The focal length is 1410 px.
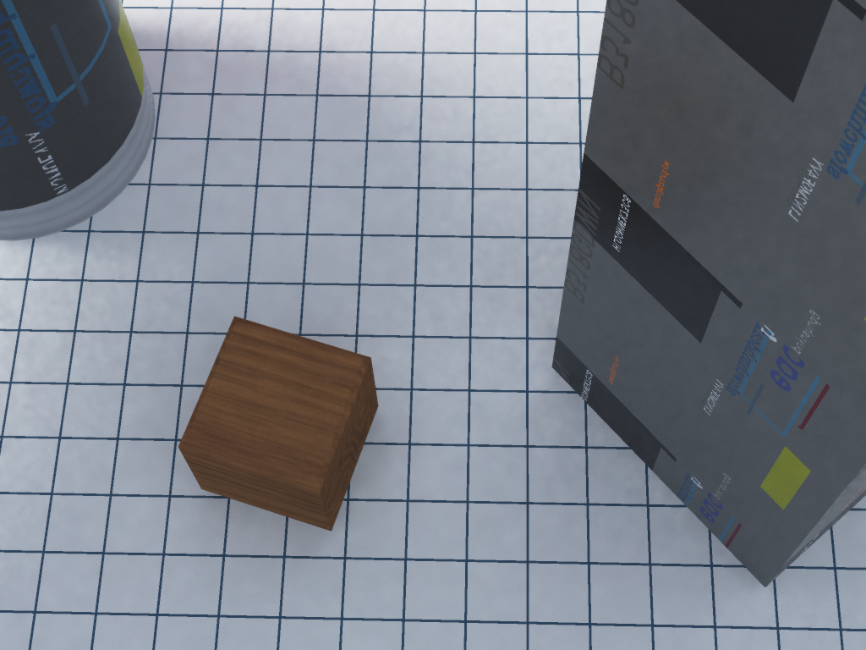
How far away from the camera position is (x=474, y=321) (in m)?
0.338

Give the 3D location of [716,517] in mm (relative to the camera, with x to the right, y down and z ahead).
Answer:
(61, 42, 306)

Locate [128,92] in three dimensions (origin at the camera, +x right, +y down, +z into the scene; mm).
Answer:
(-73, -55, 337)

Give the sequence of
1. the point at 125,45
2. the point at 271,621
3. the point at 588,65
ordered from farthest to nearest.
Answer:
the point at 588,65
the point at 125,45
the point at 271,621

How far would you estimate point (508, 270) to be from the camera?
13.52 inches

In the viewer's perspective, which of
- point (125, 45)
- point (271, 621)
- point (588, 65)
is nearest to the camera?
point (271, 621)

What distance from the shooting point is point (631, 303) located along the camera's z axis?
26.9 cm

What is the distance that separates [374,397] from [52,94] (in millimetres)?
97

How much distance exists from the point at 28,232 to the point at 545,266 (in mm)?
127

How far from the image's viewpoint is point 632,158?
0.231 metres

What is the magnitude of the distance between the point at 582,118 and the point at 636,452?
9.1cm

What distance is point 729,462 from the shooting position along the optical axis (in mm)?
280

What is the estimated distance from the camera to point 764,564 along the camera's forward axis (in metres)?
0.300

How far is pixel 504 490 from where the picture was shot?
1.052 feet

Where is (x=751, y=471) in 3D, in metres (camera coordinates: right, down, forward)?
(0.062, 0.028, 0.274)

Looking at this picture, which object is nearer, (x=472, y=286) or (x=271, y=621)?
(x=271, y=621)

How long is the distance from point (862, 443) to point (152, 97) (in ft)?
0.689

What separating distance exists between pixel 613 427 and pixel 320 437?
0.235ft

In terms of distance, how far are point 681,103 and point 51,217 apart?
0.617 ft

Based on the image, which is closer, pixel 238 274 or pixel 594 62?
pixel 238 274

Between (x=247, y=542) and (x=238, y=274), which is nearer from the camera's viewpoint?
(x=247, y=542)

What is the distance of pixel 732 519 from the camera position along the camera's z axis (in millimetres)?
299

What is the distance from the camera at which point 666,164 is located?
223 mm
